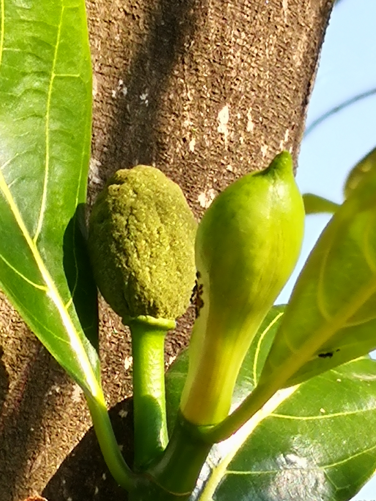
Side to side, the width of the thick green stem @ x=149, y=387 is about eight millimetres.
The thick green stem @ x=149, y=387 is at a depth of two hundred eighty-one millimetres.
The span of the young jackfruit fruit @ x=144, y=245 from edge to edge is thirty millimetres.
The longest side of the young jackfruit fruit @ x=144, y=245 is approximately forty-two millimetres.
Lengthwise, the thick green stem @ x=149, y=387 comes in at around forty-two millimetres.
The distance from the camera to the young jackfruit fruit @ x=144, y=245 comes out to two hundred eighty-one millimetres.
